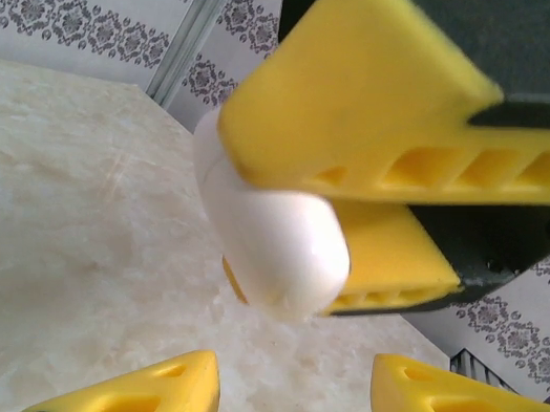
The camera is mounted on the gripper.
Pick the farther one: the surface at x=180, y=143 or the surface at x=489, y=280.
The surface at x=180, y=143
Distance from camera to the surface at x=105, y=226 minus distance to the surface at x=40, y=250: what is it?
6.9 cm
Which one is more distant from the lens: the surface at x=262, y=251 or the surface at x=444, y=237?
The surface at x=444, y=237
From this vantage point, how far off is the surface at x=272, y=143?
6.6 cm
